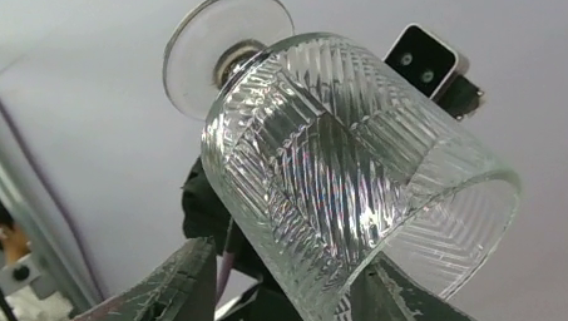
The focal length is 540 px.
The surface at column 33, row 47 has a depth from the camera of 76.9 centimeters.
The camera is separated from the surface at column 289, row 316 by 36.2 centimeters.
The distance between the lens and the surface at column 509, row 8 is 66.6 centimeters.
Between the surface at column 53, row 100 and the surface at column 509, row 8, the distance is 62.2 centimeters.
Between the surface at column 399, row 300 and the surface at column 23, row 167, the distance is 79.9 centimeters.
